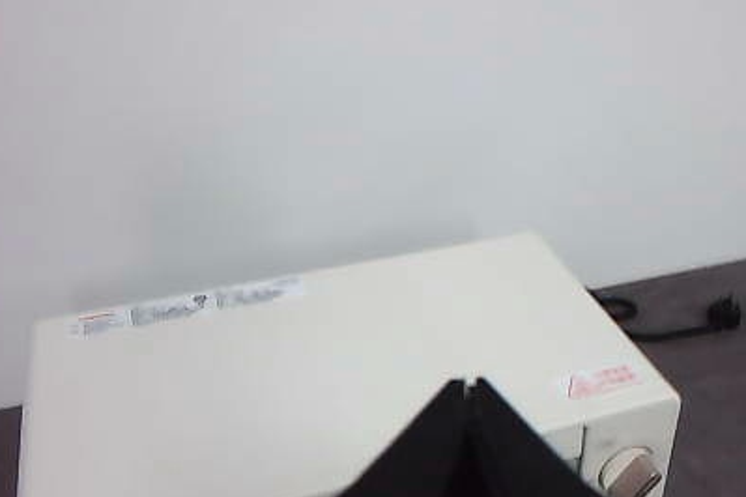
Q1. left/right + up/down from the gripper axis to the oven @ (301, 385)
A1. 0.098 meters to the left / 0.187 meters down

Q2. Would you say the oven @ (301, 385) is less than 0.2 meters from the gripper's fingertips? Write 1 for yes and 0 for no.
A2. 0

